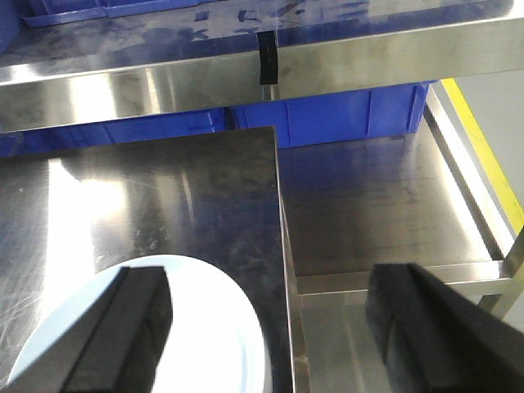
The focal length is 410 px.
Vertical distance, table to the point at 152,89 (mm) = 80
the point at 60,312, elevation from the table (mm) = 18
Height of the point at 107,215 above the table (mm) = 0
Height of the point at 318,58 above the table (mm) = 90
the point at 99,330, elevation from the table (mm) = 223
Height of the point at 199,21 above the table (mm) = 87
